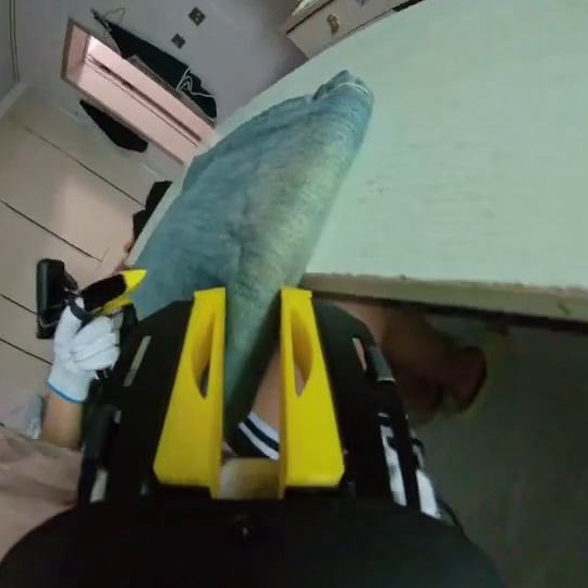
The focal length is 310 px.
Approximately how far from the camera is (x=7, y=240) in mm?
2404

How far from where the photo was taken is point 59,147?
8.796 ft

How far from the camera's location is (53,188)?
2.712 m

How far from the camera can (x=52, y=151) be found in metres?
2.639

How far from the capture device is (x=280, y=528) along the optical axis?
0.045 metres

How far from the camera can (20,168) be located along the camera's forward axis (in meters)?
2.413

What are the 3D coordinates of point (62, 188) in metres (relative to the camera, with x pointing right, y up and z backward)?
(-2.634, 1.234, -2.778)

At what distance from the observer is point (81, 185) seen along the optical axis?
2917 millimetres

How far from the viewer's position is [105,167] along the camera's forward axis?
3072mm

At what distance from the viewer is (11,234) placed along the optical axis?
2.436 m
